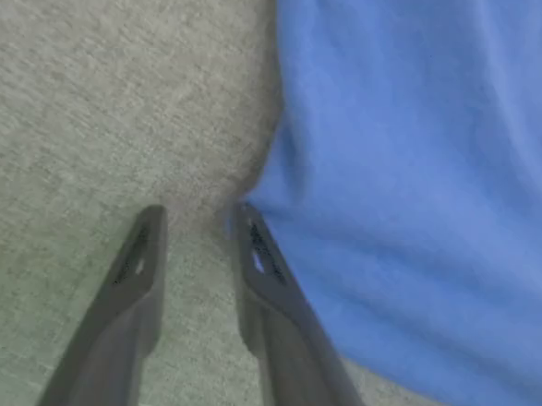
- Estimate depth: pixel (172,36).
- 11.7 cm from the camera.
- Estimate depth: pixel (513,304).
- 16.1 cm from the camera.
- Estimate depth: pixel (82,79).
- 11.0 cm from the camera.
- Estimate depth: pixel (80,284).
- 12.1 cm from the camera.
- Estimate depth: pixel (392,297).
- 14.2 cm from the camera.
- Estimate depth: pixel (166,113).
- 12.3 cm from the camera.
